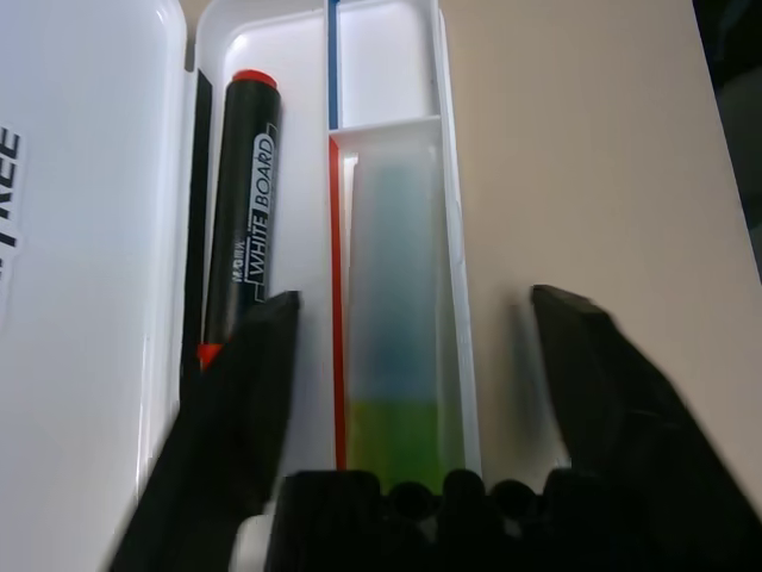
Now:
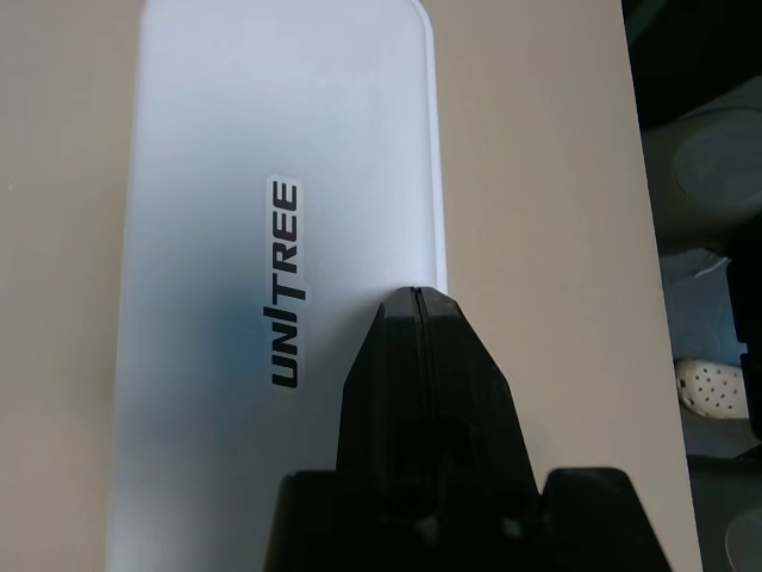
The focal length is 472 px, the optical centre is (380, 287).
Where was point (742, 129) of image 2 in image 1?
out of view
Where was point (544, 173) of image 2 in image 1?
[565, 99]
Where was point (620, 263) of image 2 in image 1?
[666, 180]
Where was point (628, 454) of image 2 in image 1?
[695, 391]
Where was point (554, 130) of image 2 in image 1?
[573, 55]
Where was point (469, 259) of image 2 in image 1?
[487, 195]
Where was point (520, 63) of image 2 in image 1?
out of view
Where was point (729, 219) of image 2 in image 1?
out of view
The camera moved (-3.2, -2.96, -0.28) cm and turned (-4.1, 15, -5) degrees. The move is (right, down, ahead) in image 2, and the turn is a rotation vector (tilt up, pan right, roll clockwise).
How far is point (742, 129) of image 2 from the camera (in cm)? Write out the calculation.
In image 1: out of view, so can't triangulate
Depth by eye ≈ 30.8 cm
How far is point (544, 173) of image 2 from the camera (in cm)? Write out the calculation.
In image 1: (565, 99)
Lens distortion: small
With the camera's turn undone = (565, 99) rotated by (4.1, -15, 5) degrees = (452, 84)
Shift in x = 452 − 544 = -92 px
Pixels from centre = 452 − 380 = 72 px
Depth = (focal length × move right − pixels from centre × move ahead) ÷ shift = (472 × (-3.2) − 72 × (-0.28)) ÷ (-92) = (-1510.4 − (-20.16)) ÷ (-92) = -1490.24 ÷ (-92) = 16.2 cm
